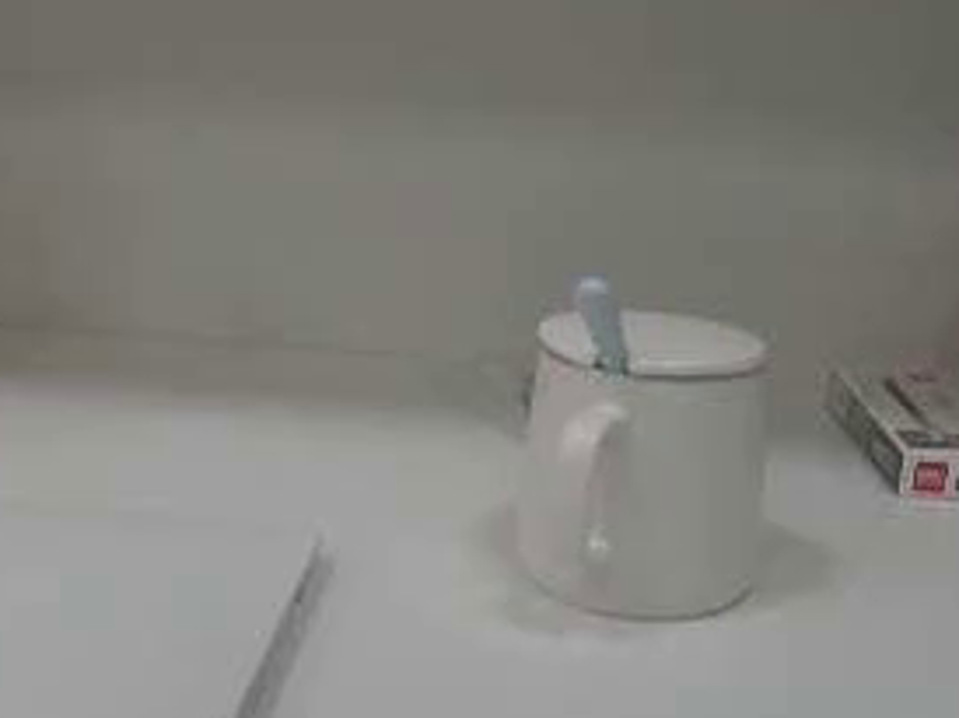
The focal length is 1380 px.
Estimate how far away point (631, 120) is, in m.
0.764
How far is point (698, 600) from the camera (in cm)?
49.6
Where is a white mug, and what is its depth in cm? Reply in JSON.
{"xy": [642, 495], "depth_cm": 48.1}
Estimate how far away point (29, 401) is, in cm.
71.5
